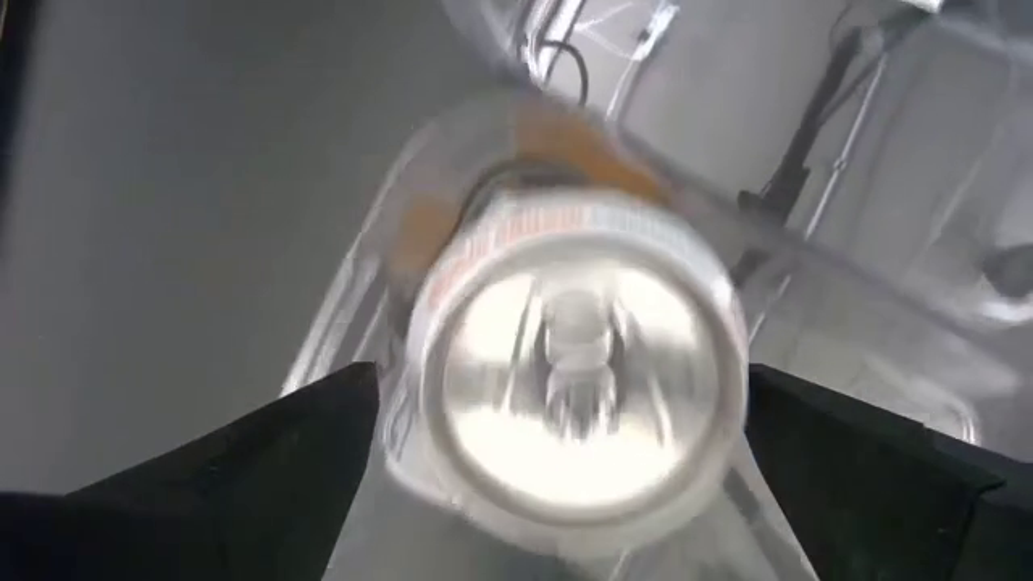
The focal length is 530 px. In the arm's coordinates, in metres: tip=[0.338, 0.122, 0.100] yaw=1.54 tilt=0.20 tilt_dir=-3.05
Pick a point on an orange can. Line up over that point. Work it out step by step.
Orange can: pixel (568, 372)
Spot straight below the gripper: (569, 387)
Error right in the picture ≈ -0.001 m
Error up in the picture ≈ 0.009 m
Picture right, in the arm's axes = (cos(yaw), sin(yaw)) = (cos(1.54), sin(1.54)) = (0.031, 1.000)
Picture up, in the arm's axes = (-sin(yaw), cos(yaw)) = (-1.000, 0.031)
Move = error right × picture right + error up × picture up = -0.001 × (0.031, 1.000) + 0.009 × (-1.000, 0.031) = (-0.009, -0.001) m
Goal = tip + move = (0.338, 0.122) + (-0.009, -0.001) = (0.329, 0.121) m
Distance to move = √((-0.009)² + (-0.001)²) = 0.009 m
Lined up to begin with (within 0.02 m)? 0.009 < 0.02, so yes
